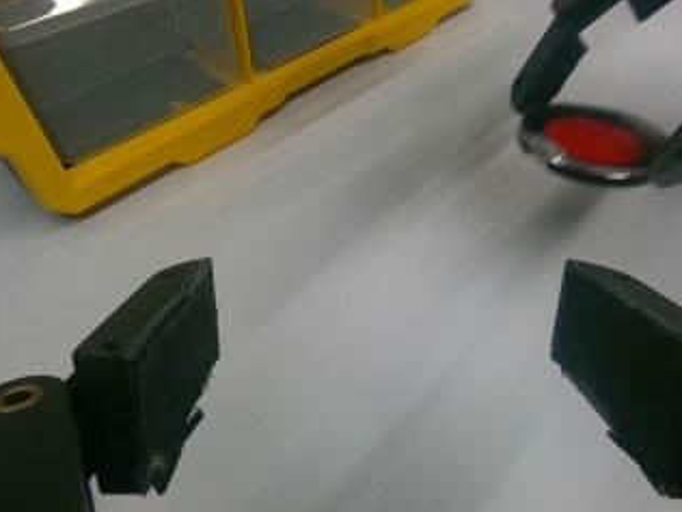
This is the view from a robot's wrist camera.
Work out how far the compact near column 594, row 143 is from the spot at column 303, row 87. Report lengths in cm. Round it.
21 cm
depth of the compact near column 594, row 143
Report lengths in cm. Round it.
19 cm
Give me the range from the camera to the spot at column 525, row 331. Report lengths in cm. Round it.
21 cm
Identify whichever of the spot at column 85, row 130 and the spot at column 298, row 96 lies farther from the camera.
The spot at column 298, row 96
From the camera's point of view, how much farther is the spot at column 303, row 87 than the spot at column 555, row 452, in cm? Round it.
16 cm
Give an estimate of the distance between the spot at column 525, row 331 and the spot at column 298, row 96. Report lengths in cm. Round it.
22 cm
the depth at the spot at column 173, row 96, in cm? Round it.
27 cm
